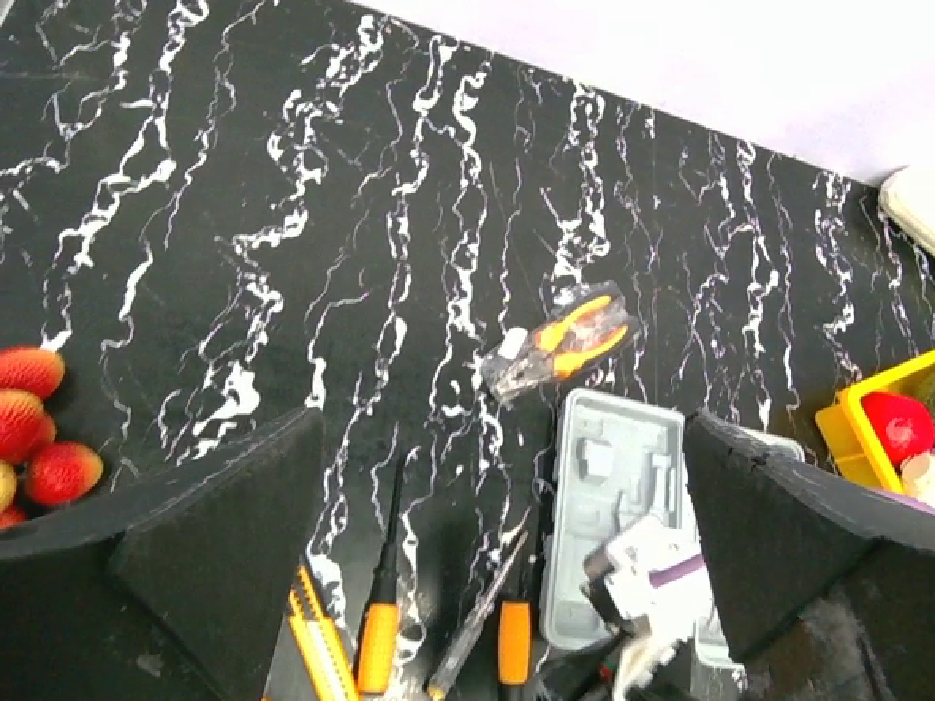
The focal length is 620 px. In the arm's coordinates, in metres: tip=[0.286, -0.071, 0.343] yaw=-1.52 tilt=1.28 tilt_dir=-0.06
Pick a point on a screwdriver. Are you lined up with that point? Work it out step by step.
Screwdriver: at (377, 643)
Spot straight below the gripper: (342, 537)
Offset right in the image ≈ 0.028 m
Offset up in the image ≈ -0.068 m
Image right, in the arm's axes = (cos(yaw), sin(yaw)) = (cos(-1.52), sin(-1.52)) = (0.051, -0.999)
Image up, in the arm's axes = (-sin(yaw), cos(yaw)) = (0.999, 0.051)
Move = offset right · image right + offset up · image up = 0.028 · (0.051, -0.999) + (-0.068) · (0.999, 0.051) = (-0.067, -0.031) m
Target = tip + move = (0.286, -0.071) + (-0.067, -0.031) = (0.219, -0.102) m
Distance to move = √((-0.067)² + (-0.031)²) = 0.074 m
Lined up (within 0.02 m)? 0.074 ≥ 0.02, so no
